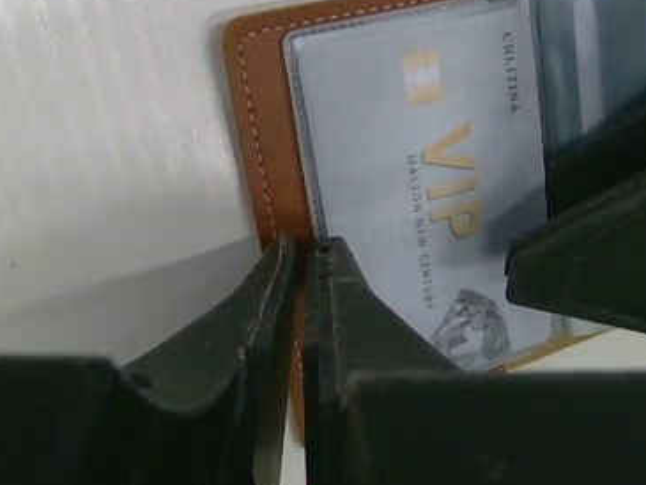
Input: A scanner reads this picture one horizontal line at a time, beginning with the top line. Which of the brown leather wallet or the pale blue credit card at pixel (416, 112) does it reach first?
Output: The brown leather wallet
Input: If you scatter-plot the objects' pixel coordinates on matplotlib's default y-up axes without inverting them, which of the pale blue credit card at pixel (416, 112) or the brown leather wallet is plotted lower?
Output: The brown leather wallet
Input: In this photo, which edge of the brown leather wallet faces toward the pale blue credit card at pixel (416, 112): left or right?
Output: Right
Input: Seen from the camera, which direction should I sweep my arm to get from the pale blue credit card at pixel (416, 112) over to the brown leather wallet: left or right?
Output: Left
